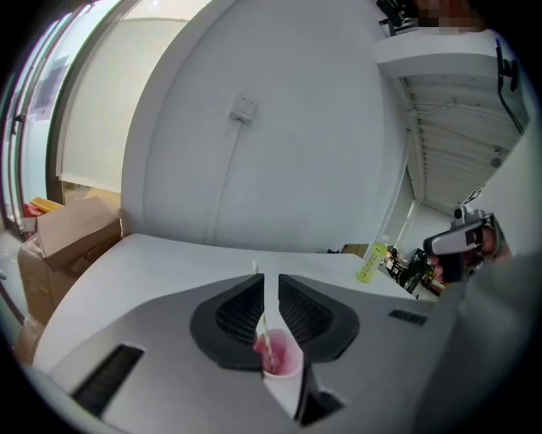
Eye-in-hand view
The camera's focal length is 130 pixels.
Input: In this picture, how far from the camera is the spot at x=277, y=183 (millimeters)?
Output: 530
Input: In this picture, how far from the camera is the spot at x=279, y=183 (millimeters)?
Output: 534
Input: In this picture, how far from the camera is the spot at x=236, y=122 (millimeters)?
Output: 378
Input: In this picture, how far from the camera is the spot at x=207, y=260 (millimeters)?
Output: 339
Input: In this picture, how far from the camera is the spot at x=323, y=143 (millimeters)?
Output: 551
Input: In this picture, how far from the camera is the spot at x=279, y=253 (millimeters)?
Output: 500
